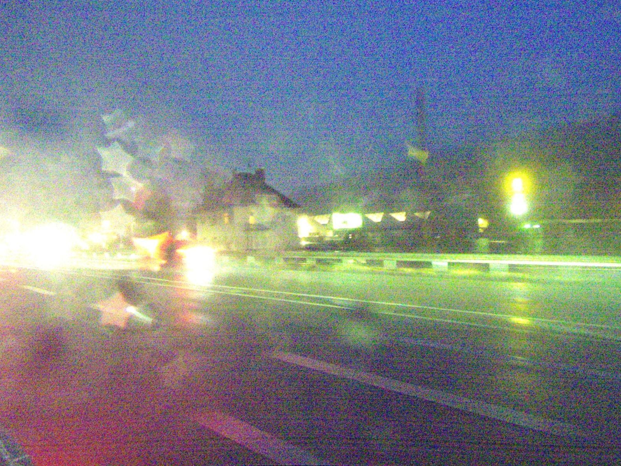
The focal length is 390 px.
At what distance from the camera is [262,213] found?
61.9 meters

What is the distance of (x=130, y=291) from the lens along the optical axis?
11285 millimetres

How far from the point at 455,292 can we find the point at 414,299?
1.53m

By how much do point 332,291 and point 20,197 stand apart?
77740 millimetres

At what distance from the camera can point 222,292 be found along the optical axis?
35.1 feet

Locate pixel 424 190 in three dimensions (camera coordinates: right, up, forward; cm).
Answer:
(676, 243, 2330)

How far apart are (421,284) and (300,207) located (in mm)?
55609

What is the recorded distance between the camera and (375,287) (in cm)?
1105

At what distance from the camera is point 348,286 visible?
11400 millimetres

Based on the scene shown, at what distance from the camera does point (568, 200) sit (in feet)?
137

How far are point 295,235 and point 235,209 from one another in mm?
12898

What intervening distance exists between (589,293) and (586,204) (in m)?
36.1

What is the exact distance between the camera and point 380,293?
9.89 m

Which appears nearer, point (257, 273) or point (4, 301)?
point (4, 301)

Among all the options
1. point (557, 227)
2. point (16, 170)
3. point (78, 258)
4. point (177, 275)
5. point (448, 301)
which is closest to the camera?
point (16, 170)

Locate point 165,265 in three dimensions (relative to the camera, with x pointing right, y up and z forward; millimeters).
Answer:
(-6650, -1466, 17566)

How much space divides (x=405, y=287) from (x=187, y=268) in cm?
948

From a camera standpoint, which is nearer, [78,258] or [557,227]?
[78,258]

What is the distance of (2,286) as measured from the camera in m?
13.3

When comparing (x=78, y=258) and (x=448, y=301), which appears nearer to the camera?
(x=448, y=301)

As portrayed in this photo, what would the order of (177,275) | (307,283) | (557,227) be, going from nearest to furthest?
1. (307,283)
2. (177,275)
3. (557,227)

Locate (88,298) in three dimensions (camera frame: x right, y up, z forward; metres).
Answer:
(-5.80, -1.67, 9.90)

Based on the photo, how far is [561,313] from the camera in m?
7.26
